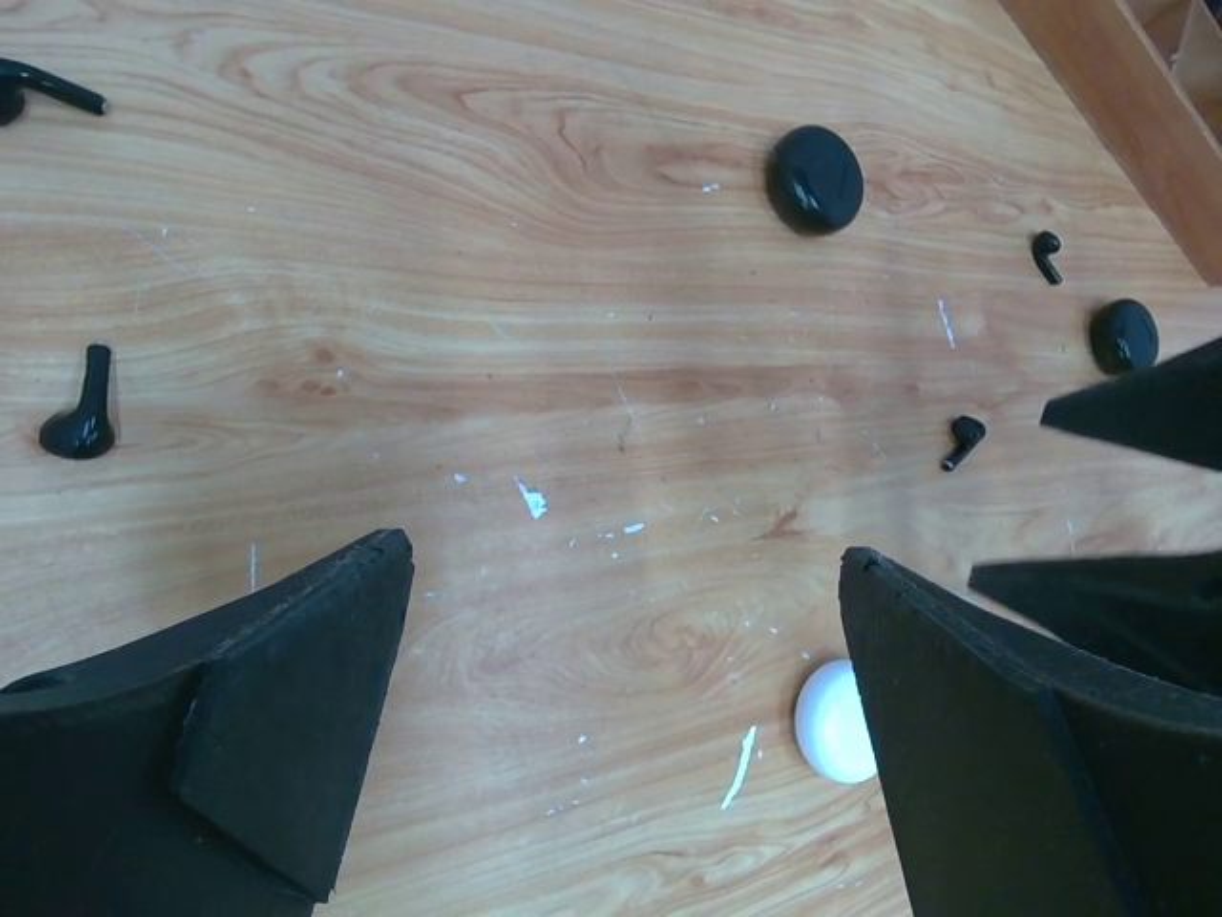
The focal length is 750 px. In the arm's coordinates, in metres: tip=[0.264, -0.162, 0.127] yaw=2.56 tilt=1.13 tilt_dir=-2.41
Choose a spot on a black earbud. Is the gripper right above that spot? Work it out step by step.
Black earbud: at (73, 434)
Spot straight below the gripper: (453, 575)
Error right in the picture ≈ -0.108 m
Error up in the picture ≈ 0.032 m
Picture right, in the arm's axes = (cos(yaw), sin(yaw)) = (cos(2.56), sin(2.56)) = (-0.836, 0.549)
Picture up, in the arm's axes = (-sin(yaw), cos(yaw)) = (-0.549, -0.836)
Move = error right × picture right + error up × picture up = -0.108 × (-0.836, 0.549) + 0.032 × (-0.549, -0.836) = (0.073, -0.086) m
New position = tip + move = (0.264, -0.162) + (0.073, -0.086) = (0.337, -0.248) m
Distance to move = √(0.073² + (-0.086)²) = 0.113 m
Lined up (within 0.02 m)? 0.113 ≥ 0.02, so no
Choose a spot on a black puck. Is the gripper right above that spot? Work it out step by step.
Black puck: at (816, 182)
Spot straight below the gripper: (453, 575)
Error right in the picture ≈ 0.142 m
Error up in the picture ≈ 0.177 m
Picture right, in the arm's axes = (cos(yaw), sin(yaw)) = (cos(2.56), sin(2.56)) = (-0.836, 0.549)
Picture up, in the arm's axes = (-sin(yaw), cos(yaw)) = (-0.549, -0.836)
Move = error right × picture right + error up × picture up = 0.142 × (-0.836, 0.549) + 0.177 × (-0.549, -0.836) = (-0.216, -0.070) m
New position = tip + move = (0.264, -0.162) + (-0.216, -0.070) = (0.048, -0.232) m
Distance to move = √((-0.216)² + (-0.070)²) = 0.227 m
Lined up (within 0.02 m)? 0.227 ≥ 0.02, so no
